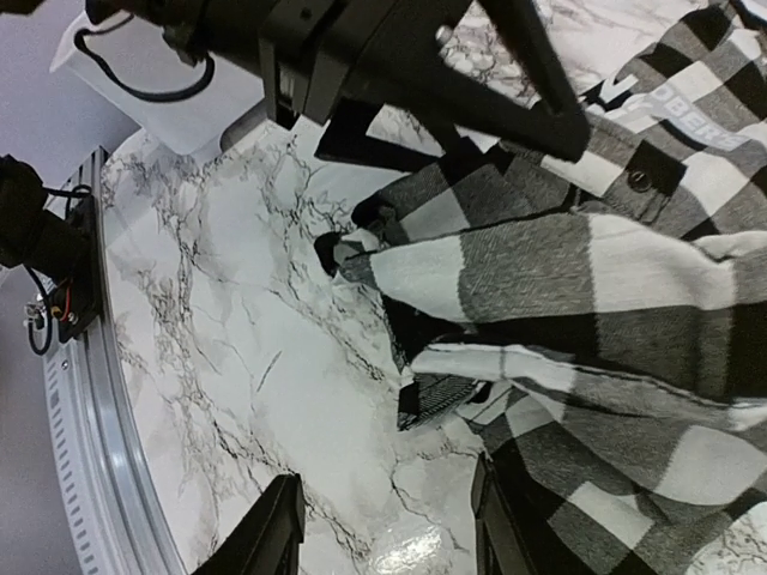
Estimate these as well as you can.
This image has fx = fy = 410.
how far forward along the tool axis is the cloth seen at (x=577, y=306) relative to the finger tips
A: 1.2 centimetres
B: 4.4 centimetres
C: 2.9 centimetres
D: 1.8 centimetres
C

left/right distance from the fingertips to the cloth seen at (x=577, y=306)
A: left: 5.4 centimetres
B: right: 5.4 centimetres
B

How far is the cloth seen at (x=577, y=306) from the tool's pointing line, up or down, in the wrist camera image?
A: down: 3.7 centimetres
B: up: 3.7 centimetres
B

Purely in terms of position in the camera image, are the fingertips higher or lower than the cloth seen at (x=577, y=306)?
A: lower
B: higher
A

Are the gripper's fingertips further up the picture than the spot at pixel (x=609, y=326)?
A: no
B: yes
A

